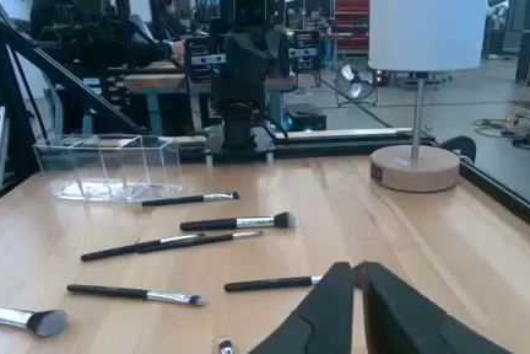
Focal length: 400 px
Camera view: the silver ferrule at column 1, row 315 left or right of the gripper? Left
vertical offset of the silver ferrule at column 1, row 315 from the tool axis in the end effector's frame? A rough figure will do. Down by 13 cm
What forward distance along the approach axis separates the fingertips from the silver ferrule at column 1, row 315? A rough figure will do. 19 cm
